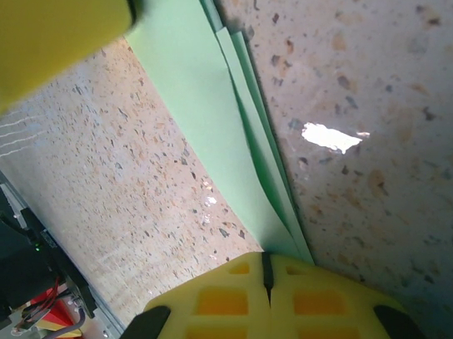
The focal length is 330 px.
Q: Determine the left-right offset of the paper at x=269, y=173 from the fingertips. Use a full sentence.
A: To be in line with the paper at x=269, y=173, the fingertips should slide 0.1 centimetres left.
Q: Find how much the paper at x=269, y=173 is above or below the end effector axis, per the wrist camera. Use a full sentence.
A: Aligning the fingers with the paper at x=269, y=173, as seen in the wrist camera, takes a vertical move of 3.3 centimetres up.
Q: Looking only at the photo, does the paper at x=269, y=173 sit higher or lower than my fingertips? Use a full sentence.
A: The paper at x=269, y=173 is higher in the photo.
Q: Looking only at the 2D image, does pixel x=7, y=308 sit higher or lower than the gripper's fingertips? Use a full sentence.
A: In the 2D image, pixel x=7, y=308 appears lower than the gripper's fingertips.
